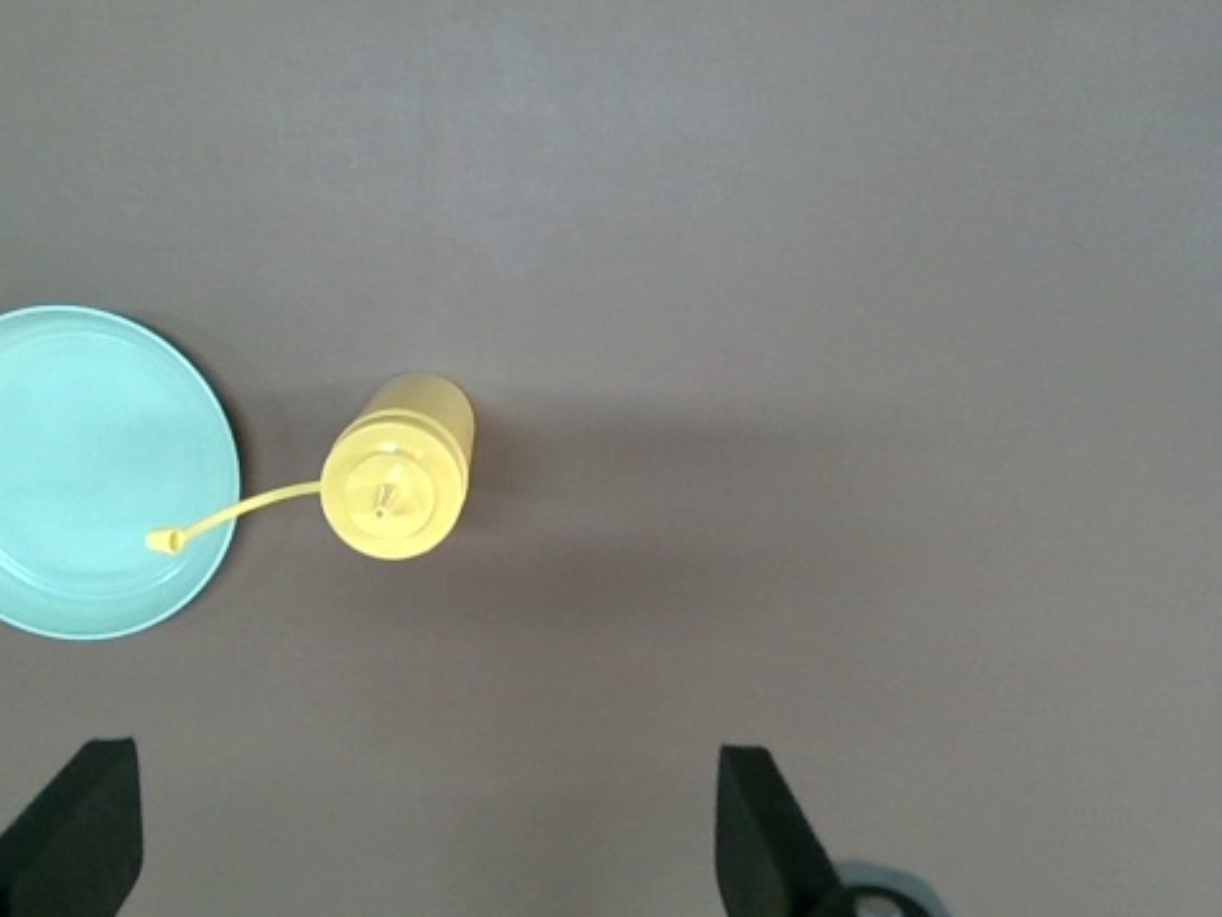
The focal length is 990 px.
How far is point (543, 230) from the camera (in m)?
0.56
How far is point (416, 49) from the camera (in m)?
0.55
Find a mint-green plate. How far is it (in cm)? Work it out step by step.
Pixel: (64, 434)
Edge pixels: (70, 306), (70, 638)
Size in the image = 638 - 306 = 332 px
Actual size ~ 19.7 cm
Depth = focal length * actual size / size in the image = 990 * 19.7 / 332 = 58.7 cm
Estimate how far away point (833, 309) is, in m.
0.57
